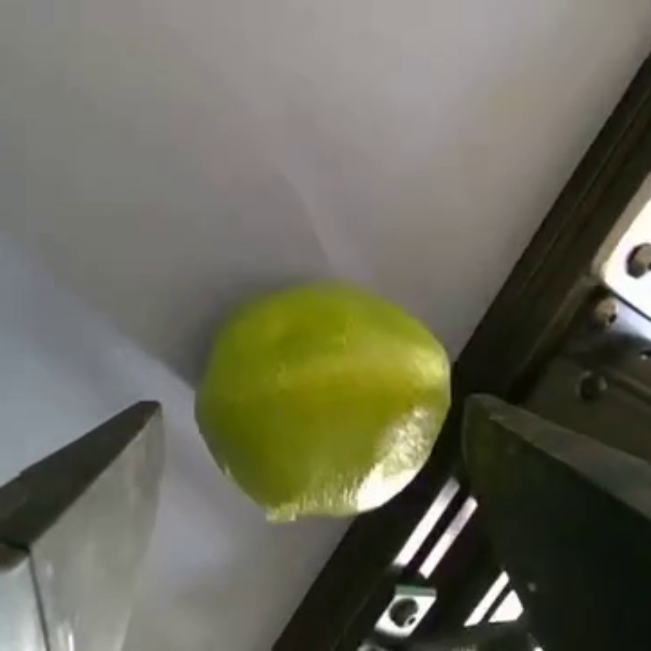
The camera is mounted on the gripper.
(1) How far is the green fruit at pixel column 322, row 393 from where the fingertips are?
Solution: Around 7 millimeters.
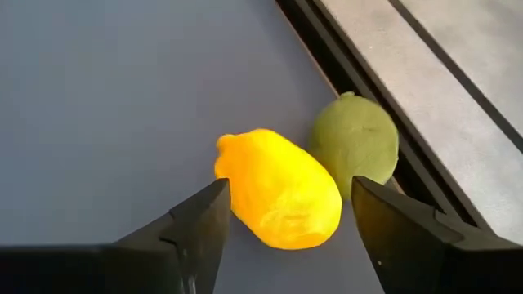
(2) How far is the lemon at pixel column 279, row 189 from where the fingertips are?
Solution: Around 7 millimeters.
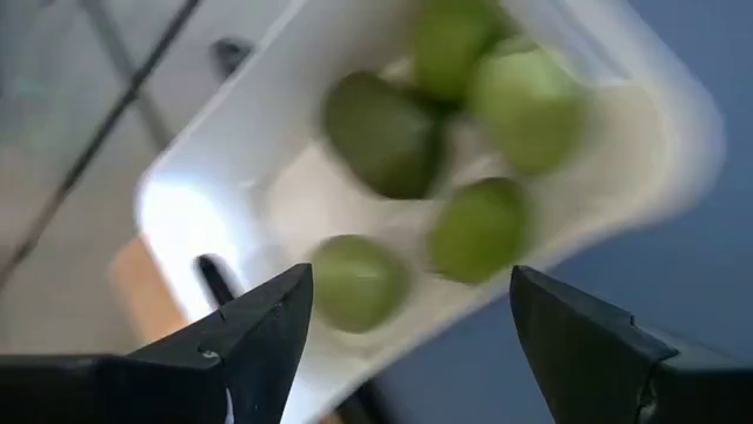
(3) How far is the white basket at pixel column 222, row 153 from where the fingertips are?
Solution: Around 141 millimeters.
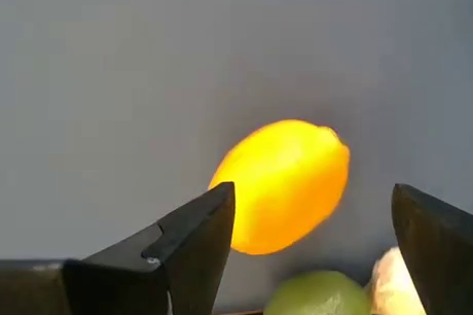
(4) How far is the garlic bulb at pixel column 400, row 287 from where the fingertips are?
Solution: Around 93 millimeters.
